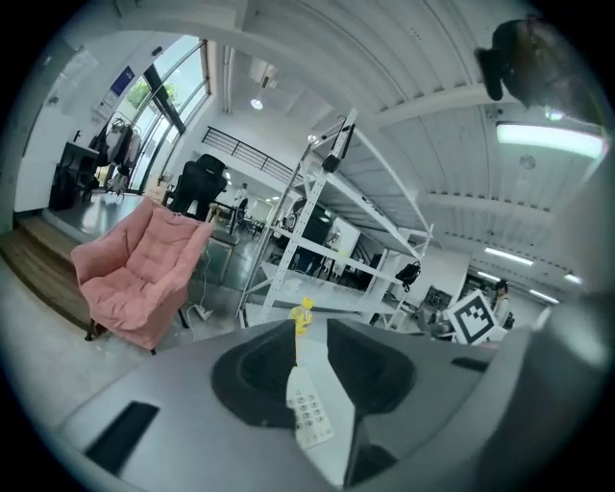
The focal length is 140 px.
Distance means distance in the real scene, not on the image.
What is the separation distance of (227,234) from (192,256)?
31.90 inches

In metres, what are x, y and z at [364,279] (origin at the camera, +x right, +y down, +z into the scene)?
(1.153, 0.684, 2.877)

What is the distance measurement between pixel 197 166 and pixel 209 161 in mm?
143

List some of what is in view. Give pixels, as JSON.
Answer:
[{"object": "keypad", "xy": [309, 414]}]

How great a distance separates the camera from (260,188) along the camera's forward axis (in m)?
6.505

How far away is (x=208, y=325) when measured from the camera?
104.1 centimetres

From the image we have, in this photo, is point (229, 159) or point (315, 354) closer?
point (315, 354)

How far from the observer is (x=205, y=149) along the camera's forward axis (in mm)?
4721

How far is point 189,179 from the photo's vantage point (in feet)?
3.854

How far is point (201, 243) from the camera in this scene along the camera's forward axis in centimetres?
83.1

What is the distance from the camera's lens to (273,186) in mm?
6431

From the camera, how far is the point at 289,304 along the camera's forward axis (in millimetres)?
1663

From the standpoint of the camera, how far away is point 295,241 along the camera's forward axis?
0.819 meters

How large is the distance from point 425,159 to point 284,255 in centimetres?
255.3

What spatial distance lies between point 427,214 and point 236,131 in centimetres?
777.5

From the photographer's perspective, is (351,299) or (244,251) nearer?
(351,299)

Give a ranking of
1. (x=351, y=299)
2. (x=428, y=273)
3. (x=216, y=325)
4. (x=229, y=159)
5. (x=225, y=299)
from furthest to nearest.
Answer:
1. (x=229, y=159)
2. (x=428, y=273)
3. (x=351, y=299)
4. (x=225, y=299)
5. (x=216, y=325)

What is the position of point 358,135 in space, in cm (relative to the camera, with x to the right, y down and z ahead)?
(34.4, -77.3, 83.7)
